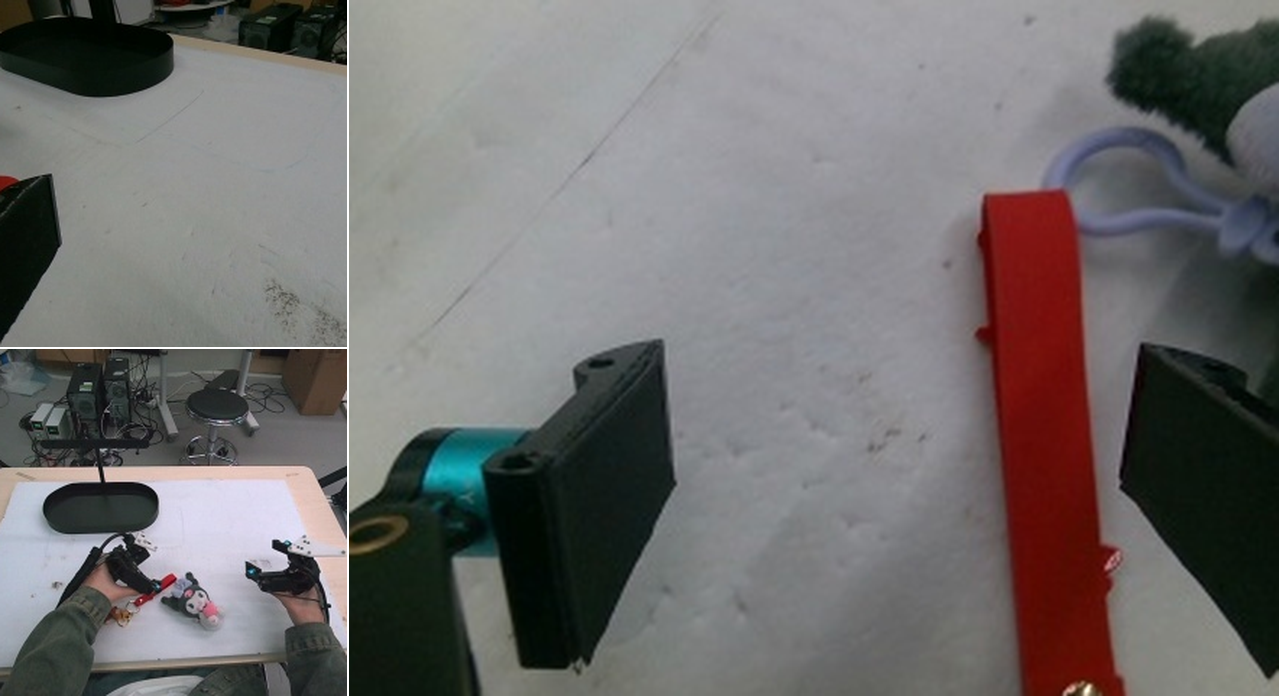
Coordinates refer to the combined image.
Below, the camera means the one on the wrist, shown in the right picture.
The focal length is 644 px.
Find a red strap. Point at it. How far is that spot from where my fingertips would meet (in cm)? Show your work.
Where the fingertips would meet: pixel (890, 389), depth ≈ 11.4 cm
Red strap: pixel (1044, 450), depth ≈ 11.8 cm
Ahead = object depth - fingertip depth = 11.8 - 11.4 = 0.4 cm
Right of the fingertips ≈ 2.9 cm
Down from the fingertips ≈ 1.1 cm
Distance = sqrt(ahead^2 + right^2 + down^2) = sqrt(0.4^2 + 2.9^2 + 1.1^2) = 3.1 cm
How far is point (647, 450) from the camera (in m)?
0.093
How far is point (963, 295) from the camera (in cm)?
13.7
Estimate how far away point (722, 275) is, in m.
0.137
